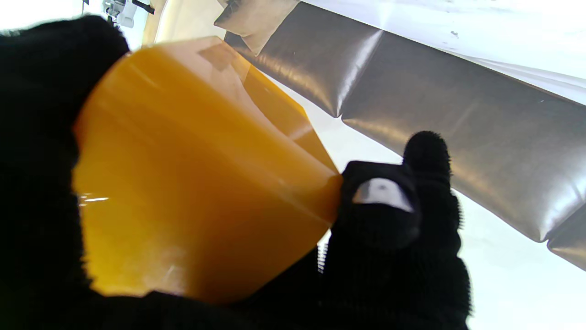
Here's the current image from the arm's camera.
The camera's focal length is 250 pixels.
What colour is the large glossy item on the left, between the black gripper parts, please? Orange
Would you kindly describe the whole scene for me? Black gripper parts frame the left and bottom of the view, with a glossy, curved orange item between them. Behind it, a strip of grey, puffy segments runs diagonally across a bright white background. A piece of something tan or brown is also visible near the top.
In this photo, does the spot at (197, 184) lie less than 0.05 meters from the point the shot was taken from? no
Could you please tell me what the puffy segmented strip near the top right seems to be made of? Inflated plastic film
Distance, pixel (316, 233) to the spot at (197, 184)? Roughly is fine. ~0.05 meters
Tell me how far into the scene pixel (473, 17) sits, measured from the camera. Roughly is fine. ~0.24 meters
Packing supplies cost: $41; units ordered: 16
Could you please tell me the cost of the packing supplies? $41
